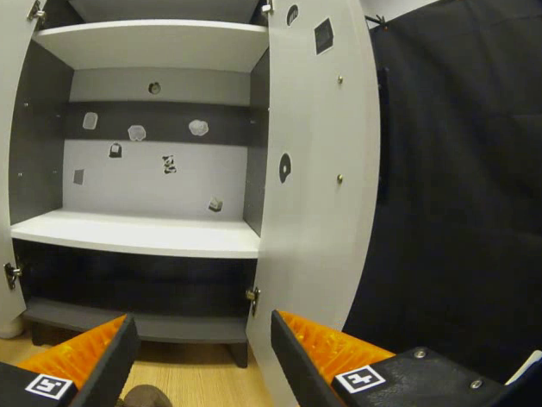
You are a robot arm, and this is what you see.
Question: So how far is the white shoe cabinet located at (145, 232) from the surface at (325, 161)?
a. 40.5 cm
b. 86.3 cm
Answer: a

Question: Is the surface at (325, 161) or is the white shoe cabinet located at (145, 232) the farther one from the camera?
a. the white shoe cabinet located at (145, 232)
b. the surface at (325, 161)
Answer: a

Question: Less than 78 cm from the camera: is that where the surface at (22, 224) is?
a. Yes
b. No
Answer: a

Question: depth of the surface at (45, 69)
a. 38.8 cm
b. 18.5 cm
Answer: a

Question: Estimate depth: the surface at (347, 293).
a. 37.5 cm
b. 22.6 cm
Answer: b

